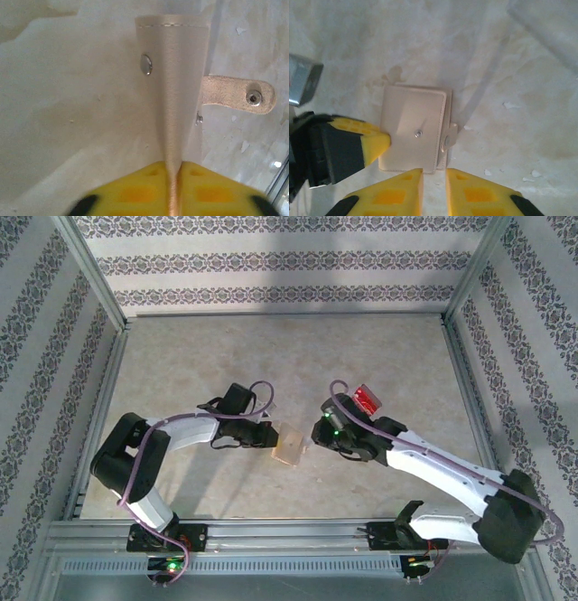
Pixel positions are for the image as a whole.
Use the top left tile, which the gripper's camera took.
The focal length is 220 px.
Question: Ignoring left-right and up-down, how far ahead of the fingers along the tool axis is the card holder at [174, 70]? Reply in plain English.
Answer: 7 millimeters from the fingertips.

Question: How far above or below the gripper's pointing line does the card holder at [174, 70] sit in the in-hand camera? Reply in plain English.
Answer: Nudge it 44 millimeters up.

